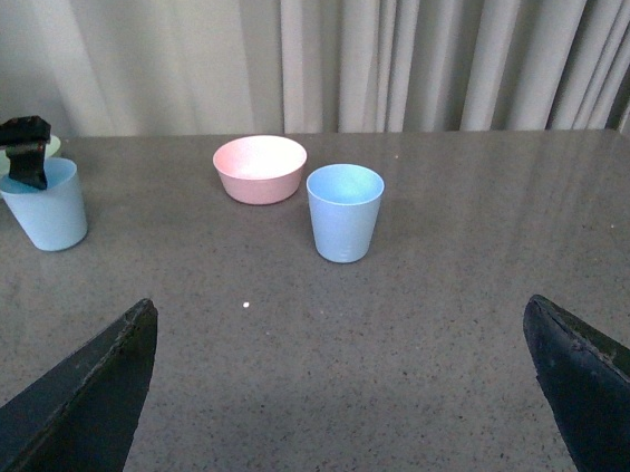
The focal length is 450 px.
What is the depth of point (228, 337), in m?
0.39
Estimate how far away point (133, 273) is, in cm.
45.8
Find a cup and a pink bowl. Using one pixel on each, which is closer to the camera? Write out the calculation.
Cup: pixel (345, 192), depth ≈ 48.4 cm
Pink bowl: pixel (259, 167), depth ≈ 63.1 cm
Compare the depths: 48.4 < 63.1
Closer to the camera: cup
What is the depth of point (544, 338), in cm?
9.2
